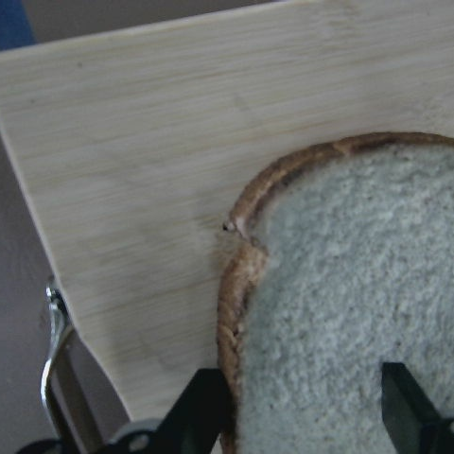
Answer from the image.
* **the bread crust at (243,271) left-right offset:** 2 cm to the left
